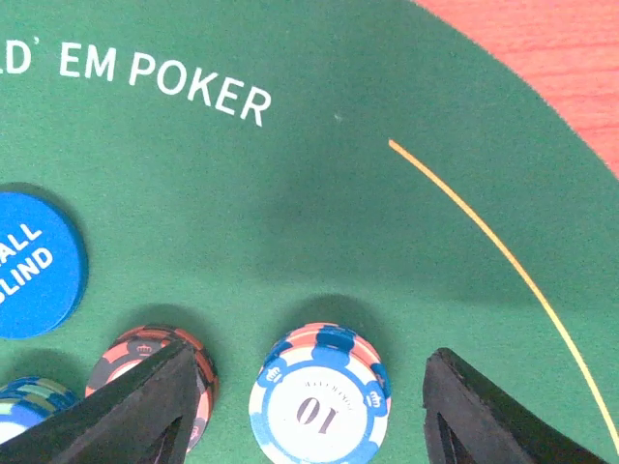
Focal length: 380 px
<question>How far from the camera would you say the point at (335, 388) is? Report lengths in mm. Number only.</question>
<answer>106</answer>
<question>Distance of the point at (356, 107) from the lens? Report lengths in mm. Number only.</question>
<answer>114</answer>
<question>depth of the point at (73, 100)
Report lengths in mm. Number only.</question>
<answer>121</answer>
